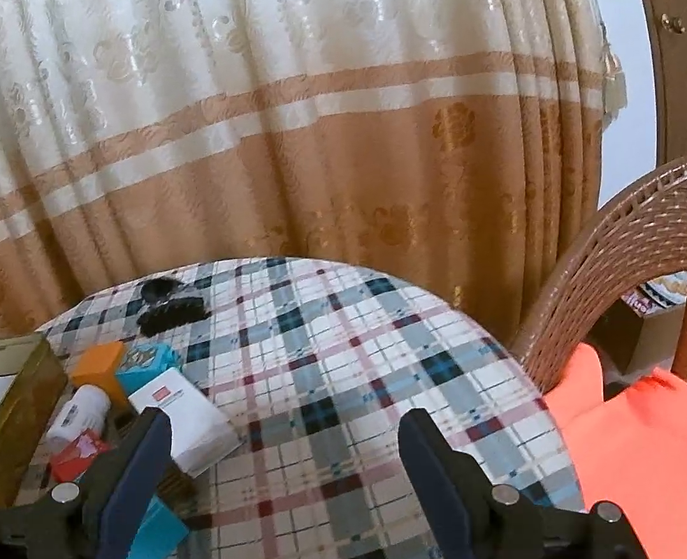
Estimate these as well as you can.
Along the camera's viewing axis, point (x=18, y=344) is 281 millimetres out.
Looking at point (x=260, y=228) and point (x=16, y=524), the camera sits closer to point (x=16, y=524).
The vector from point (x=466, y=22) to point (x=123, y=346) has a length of 601 millimetres.
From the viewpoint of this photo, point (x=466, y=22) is 471 millimetres away.
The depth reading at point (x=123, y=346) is 267 millimetres.
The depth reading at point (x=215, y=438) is 198 millimetres.
